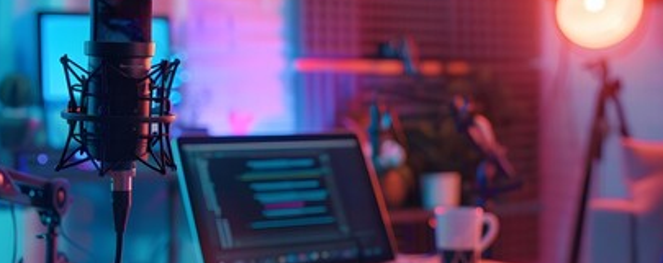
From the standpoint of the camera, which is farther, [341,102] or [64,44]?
[341,102]

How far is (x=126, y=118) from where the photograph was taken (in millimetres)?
1266

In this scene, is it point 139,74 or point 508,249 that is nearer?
point 139,74

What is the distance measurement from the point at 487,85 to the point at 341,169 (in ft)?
9.23

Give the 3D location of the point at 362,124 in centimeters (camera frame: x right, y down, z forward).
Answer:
(12, -3, 440)

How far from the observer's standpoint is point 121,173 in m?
1.30

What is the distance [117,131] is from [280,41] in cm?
318

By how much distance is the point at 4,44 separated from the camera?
3.48m

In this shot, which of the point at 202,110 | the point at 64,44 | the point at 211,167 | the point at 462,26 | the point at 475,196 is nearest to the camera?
the point at 211,167

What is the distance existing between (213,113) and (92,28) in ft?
9.53

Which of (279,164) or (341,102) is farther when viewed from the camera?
(341,102)

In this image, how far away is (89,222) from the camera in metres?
2.37

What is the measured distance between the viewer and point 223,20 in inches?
167

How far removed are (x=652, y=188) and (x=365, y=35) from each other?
1332 millimetres

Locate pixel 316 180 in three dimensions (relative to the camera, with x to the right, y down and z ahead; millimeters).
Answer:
(-27, 90, 2032)

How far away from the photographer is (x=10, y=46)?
11.4ft

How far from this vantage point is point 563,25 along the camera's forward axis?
4.19m

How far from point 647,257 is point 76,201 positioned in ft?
7.48

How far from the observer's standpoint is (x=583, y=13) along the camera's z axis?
13.6 feet

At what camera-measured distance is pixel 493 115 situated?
480 cm

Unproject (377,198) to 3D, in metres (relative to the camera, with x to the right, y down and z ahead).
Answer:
(0.09, 0.13, 2.08)

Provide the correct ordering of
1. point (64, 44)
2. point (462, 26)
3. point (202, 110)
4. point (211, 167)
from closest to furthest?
point (211, 167)
point (64, 44)
point (202, 110)
point (462, 26)

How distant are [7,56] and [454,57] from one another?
2125mm
